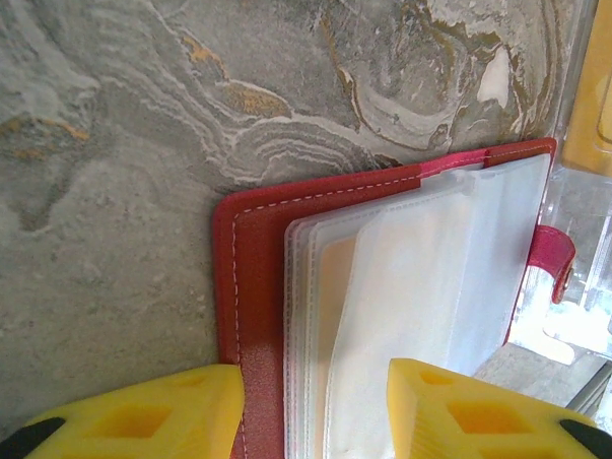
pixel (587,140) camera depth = 7.2 inches
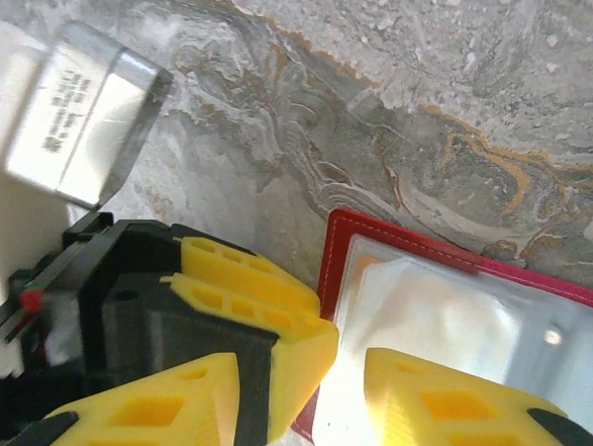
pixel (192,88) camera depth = 8.0 inches
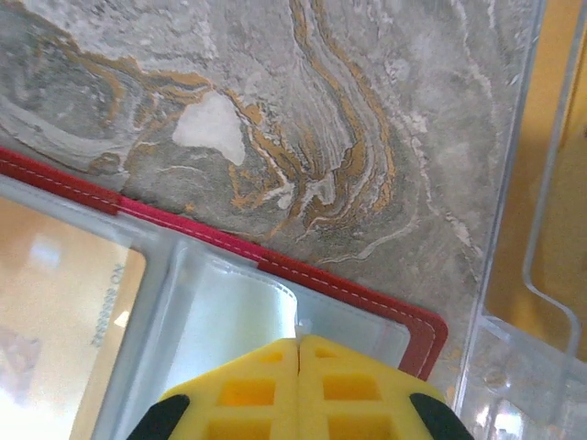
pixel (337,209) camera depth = 4.0 inches
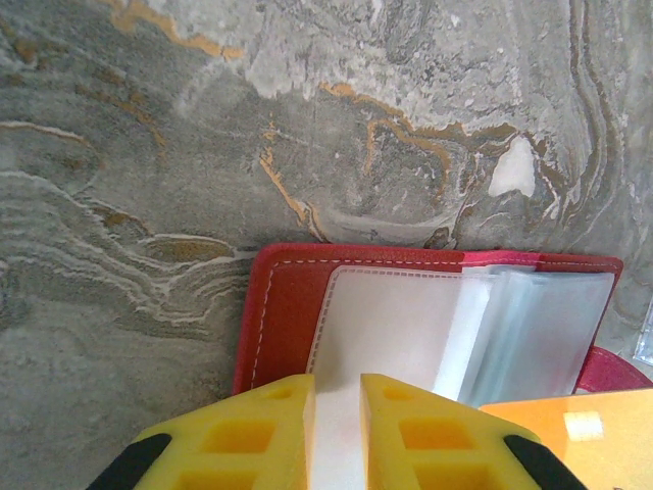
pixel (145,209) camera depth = 2.7 inches
